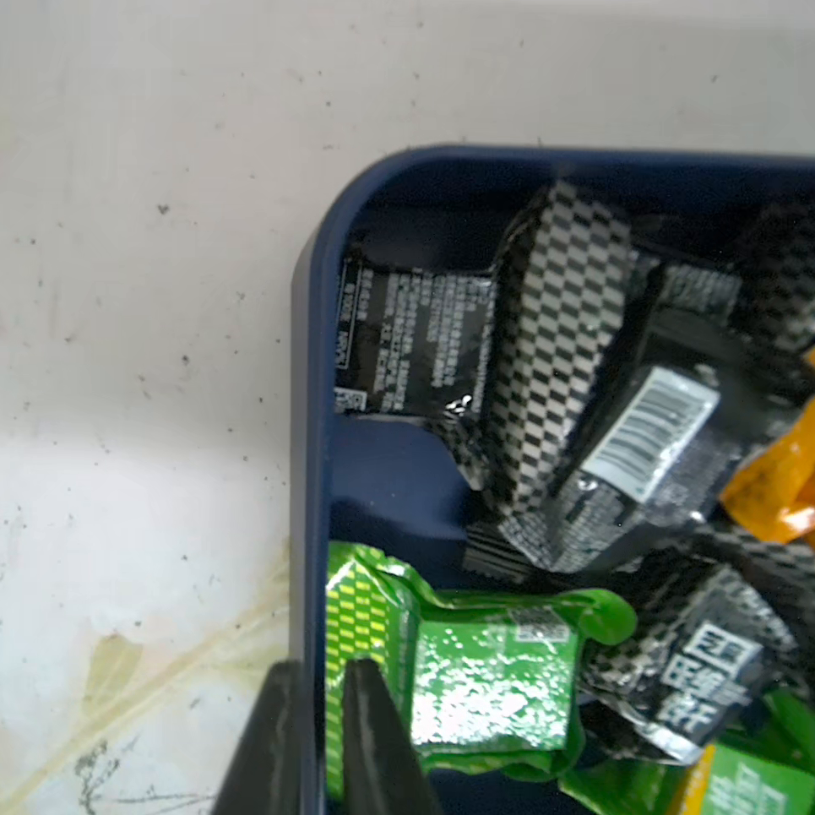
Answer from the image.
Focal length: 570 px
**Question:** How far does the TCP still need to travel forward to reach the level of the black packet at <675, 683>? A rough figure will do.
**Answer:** 3 cm

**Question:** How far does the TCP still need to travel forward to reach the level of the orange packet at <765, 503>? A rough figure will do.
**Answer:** 4 cm

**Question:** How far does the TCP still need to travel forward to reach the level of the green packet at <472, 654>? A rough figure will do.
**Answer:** 3 cm

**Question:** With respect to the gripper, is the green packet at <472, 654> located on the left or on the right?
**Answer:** right

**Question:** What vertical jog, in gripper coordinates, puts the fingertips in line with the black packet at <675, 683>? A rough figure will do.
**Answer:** 4 cm down

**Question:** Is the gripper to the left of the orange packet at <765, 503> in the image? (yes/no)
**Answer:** yes

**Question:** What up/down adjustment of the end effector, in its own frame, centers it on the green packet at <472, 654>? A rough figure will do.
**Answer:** 3 cm down

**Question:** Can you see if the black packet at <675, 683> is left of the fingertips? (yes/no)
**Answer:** no

